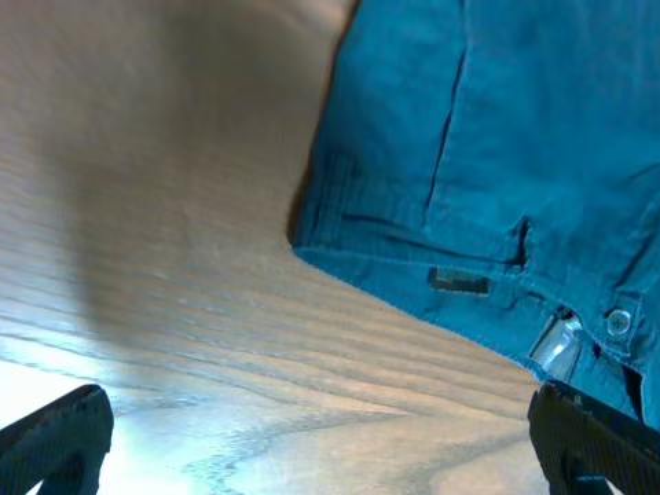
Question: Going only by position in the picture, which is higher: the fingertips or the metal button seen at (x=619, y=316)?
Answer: The metal button seen at (x=619, y=316) is higher in the picture.

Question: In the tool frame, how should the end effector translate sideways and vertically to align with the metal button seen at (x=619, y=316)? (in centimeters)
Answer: Aligning the claw with the metal button seen at (x=619, y=316) in the gripper's own frame takes 19.1 cm to the right and 9.2 cm down.

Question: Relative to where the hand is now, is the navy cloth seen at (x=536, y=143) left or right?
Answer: Right.

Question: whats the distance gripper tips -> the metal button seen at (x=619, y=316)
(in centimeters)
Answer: About 26.9 cm from the metal button seen at (x=619, y=316).

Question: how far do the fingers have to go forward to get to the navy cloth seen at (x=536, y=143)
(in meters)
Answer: About 0.202 m, forward only.

